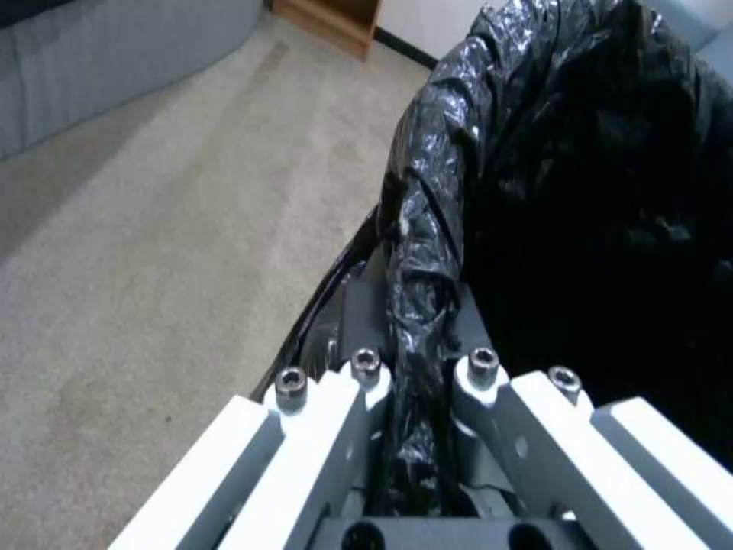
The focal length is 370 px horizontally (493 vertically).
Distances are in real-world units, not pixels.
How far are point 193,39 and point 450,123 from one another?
0.99 meters

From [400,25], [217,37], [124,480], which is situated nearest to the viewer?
[124,480]

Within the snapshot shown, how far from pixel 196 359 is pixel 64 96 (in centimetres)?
43.6

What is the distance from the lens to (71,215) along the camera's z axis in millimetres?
583

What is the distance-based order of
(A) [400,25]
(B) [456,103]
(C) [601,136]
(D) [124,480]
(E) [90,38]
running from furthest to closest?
(A) [400,25] > (E) [90,38] > (D) [124,480] > (C) [601,136] > (B) [456,103]

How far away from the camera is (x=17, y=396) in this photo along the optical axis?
16.61 inches

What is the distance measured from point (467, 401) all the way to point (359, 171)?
942 millimetres

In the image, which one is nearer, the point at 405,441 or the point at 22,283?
the point at 405,441

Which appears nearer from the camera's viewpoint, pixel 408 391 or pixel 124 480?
pixel 408 391

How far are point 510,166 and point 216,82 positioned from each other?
3.278 feet

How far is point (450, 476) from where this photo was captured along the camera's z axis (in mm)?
85

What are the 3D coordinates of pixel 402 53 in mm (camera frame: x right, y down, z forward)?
(172, -801, 1812)

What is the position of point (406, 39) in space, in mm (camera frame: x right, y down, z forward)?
(188, -842, 1784)

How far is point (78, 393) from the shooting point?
44.7cm

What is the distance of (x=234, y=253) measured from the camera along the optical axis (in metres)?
0.67

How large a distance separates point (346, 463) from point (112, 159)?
789 millimetres

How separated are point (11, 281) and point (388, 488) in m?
0.63

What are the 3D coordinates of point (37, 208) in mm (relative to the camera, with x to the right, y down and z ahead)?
(-507, -74, 565)

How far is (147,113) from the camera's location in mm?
799

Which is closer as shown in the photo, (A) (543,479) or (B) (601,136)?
(A) (543,479)

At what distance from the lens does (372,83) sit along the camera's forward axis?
142.1 cm

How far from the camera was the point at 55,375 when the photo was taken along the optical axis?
0.45 metres

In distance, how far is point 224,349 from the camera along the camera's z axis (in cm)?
55.5
